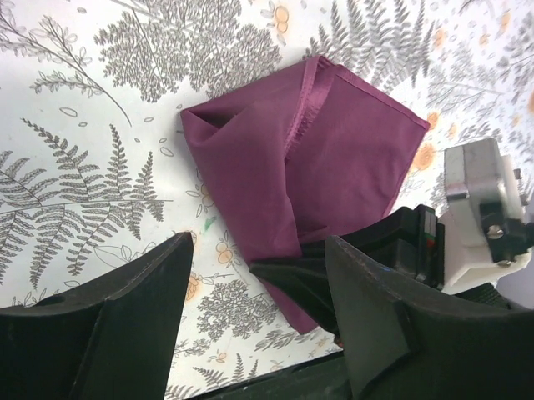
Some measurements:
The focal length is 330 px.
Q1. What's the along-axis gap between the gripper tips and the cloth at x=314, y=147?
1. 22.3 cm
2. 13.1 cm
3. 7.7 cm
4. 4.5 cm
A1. 2

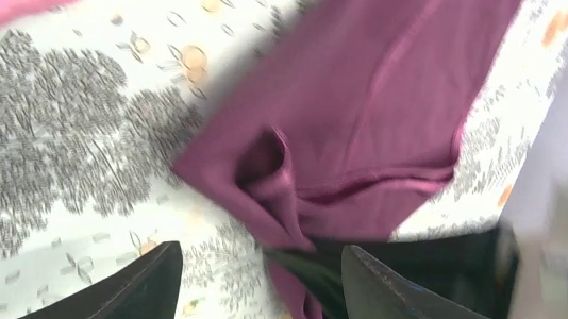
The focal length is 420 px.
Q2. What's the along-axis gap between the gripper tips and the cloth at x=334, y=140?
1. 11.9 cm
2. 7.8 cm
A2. 1

